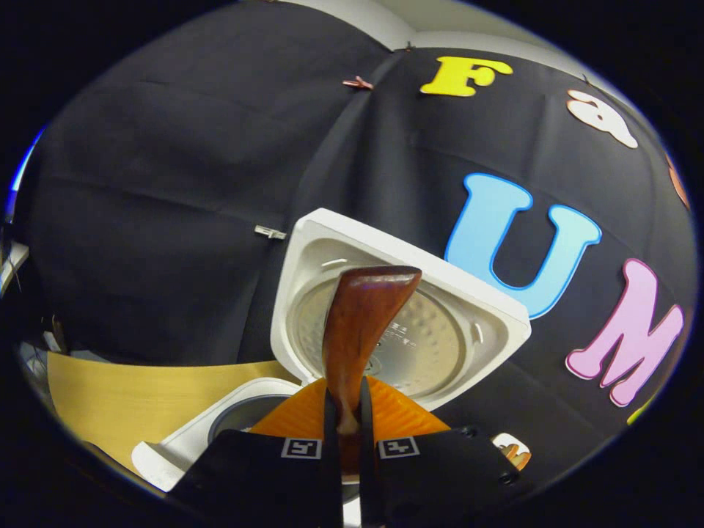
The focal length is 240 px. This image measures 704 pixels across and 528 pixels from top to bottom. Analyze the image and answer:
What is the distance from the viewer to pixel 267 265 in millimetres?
816

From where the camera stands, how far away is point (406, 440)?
63 mm

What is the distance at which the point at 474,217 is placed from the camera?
1.606 feet

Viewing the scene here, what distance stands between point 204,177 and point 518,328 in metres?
0.911

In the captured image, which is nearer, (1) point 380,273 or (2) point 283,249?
(1) point 380,273

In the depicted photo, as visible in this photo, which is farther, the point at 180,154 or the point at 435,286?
the point at 180,154

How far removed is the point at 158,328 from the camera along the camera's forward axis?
0.623 metres

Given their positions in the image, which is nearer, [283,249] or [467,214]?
[467,214]

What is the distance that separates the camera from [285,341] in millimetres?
253

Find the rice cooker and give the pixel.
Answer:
(199, 440)

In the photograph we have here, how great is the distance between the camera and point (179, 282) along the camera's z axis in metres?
0.703

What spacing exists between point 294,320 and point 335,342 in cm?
16.0

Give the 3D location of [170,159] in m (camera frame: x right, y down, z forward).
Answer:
(-0.592, -0.398, 0.523)

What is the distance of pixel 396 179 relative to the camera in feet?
1.985

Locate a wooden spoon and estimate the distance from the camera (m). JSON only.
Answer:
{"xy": [356, 329], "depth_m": 0.089}

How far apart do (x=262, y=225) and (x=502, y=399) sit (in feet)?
3.249

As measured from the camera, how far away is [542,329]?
359 mm

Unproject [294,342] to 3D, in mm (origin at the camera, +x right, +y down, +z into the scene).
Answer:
(-67, 104, 254)

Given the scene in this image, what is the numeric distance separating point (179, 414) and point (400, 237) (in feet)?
2.215
